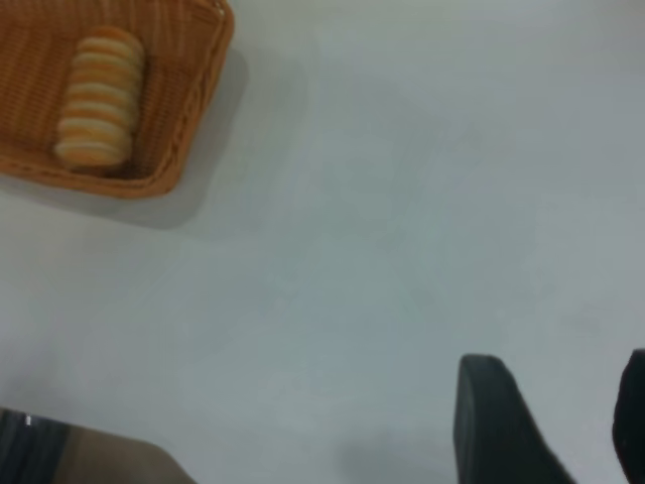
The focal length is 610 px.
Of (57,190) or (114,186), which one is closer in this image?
(114,186)

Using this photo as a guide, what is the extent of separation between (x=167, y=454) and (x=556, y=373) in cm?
34.3

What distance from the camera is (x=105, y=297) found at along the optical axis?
1.817 ft

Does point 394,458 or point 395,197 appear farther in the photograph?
point 395,197

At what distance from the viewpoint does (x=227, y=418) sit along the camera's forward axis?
527mm

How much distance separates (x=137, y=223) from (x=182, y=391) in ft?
0.530

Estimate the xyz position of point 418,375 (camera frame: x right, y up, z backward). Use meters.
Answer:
(0.089, -0.113, -0.541)

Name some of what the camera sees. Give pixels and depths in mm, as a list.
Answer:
- basket [190, 111]: 507 mm
- bread [100, 96]: 549 mm

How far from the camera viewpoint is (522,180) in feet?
1.949

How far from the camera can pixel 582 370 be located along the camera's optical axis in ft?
1.791

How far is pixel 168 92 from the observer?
0.603 metres

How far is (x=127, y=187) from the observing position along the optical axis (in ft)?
1.599

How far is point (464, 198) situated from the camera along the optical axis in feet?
1.930

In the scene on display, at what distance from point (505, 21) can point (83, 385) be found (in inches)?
21.31

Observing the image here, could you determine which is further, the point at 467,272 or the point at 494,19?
the point at 494,19

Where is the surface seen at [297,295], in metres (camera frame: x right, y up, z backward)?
(-0.018, -0.045, -0.558)

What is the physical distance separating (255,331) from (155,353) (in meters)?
0.089

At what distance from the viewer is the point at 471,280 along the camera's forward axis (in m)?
0.566
